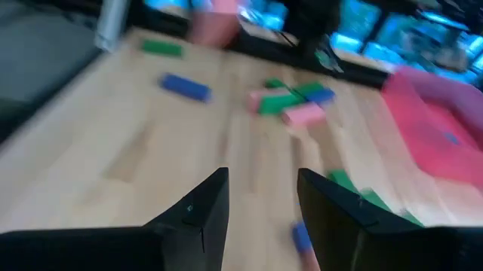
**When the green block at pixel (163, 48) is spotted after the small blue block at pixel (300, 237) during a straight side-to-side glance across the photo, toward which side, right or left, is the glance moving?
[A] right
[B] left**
[B]

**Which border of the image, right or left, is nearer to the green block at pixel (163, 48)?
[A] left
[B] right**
[A]

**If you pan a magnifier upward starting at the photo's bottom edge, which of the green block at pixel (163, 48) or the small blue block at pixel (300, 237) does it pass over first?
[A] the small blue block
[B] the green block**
[A]

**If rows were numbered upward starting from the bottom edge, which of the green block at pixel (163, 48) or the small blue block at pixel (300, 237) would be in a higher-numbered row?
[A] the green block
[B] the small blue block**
[A]

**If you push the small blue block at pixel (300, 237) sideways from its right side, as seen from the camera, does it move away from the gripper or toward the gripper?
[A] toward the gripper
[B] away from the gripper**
[A]

